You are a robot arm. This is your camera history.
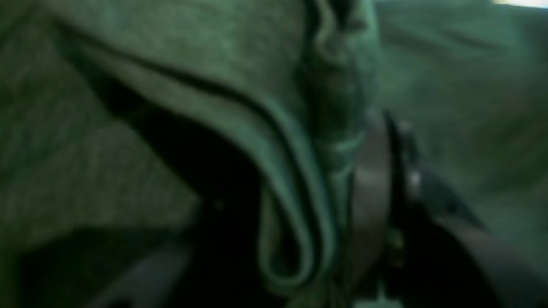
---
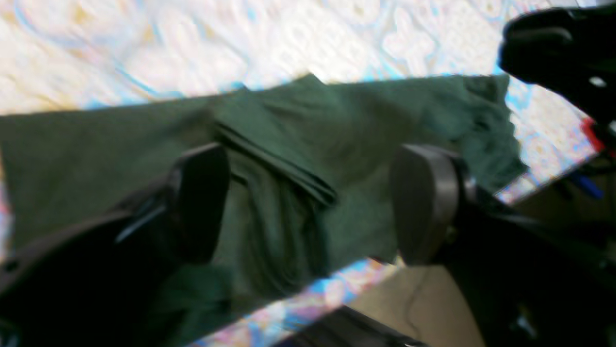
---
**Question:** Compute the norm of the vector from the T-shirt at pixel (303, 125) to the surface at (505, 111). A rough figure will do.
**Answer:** About 262 mm.

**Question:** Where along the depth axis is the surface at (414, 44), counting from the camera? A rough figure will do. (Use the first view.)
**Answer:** About 199 mm.

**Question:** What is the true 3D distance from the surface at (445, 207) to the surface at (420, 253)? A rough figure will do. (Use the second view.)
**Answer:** About 17 mm.

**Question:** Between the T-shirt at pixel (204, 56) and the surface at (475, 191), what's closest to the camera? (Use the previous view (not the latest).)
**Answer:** The T-shirt at pixel (204, 56).

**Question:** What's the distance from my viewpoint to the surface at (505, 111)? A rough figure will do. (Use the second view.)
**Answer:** About 330 mm.

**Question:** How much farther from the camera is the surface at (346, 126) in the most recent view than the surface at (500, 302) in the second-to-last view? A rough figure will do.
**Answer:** 196 mm.

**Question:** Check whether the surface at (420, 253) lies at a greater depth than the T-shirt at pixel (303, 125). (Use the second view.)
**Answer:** No.

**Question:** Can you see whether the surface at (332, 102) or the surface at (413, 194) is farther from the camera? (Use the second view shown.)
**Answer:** The surface at (332, 102).

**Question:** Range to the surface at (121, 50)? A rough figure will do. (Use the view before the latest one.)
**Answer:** About 96 mm.

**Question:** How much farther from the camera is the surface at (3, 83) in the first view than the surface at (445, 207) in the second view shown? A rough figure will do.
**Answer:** 75 mm.

